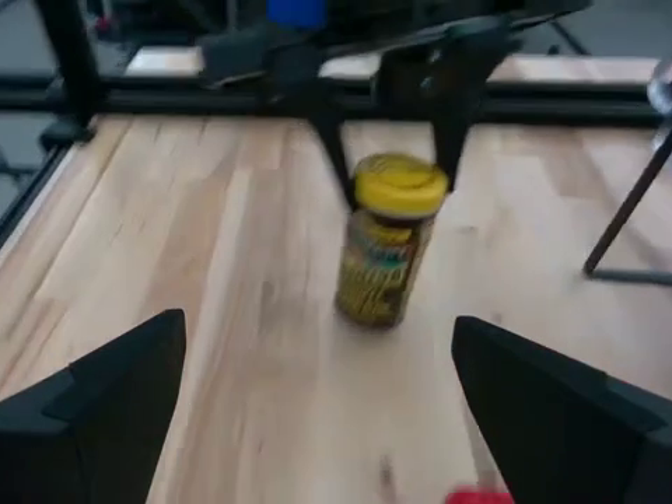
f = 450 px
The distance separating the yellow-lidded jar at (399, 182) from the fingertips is 145 mm.
